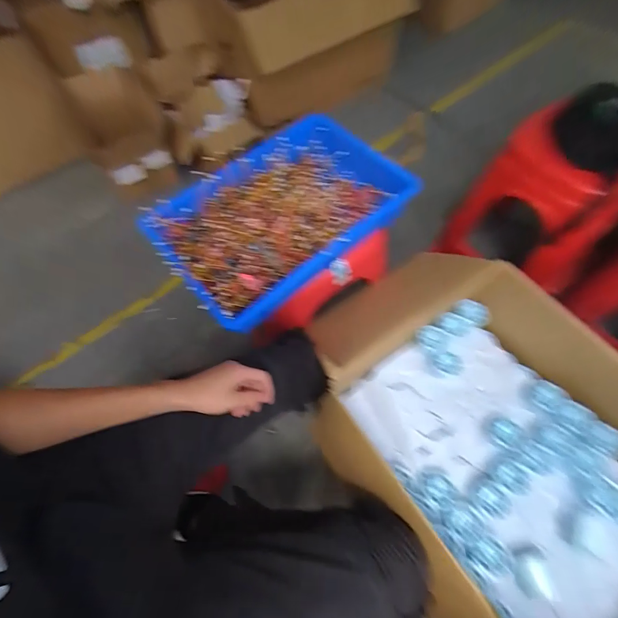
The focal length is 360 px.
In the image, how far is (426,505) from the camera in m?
0.621

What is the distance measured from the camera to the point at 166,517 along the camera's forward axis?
412mm

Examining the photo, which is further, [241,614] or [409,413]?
[409,413]

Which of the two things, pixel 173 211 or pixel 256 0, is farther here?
pixel 256 0

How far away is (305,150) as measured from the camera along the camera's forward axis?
0.723 meters

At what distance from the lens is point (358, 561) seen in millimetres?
449

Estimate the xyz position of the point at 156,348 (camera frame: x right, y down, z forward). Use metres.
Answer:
(-0.458, 0.119, 1.075)

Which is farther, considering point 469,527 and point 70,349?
point 70,349

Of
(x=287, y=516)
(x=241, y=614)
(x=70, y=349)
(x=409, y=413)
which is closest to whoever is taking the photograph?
(x=241, y=614)

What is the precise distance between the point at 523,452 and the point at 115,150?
145.6 centimetres

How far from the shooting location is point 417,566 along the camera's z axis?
45.2cm

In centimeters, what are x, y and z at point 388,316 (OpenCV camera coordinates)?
(14.9, 1.4, 67.5)

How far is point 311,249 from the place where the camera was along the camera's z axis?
0.638m

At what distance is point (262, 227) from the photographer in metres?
0.644

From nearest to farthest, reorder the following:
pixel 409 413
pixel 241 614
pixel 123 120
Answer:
pixel 241 614 < pixel 409 413 < pixel 123 120

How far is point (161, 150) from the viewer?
4.002 ft

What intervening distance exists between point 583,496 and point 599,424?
13.2 cm

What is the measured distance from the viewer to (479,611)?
45.7cm

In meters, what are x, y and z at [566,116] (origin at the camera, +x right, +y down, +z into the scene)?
(0.570, -0.425, 0.791)

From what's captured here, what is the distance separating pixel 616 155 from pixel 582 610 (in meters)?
0.897

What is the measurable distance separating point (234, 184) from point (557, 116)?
2.496 feet

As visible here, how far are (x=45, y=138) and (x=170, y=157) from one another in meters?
0.473

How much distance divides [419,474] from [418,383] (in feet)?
0.573
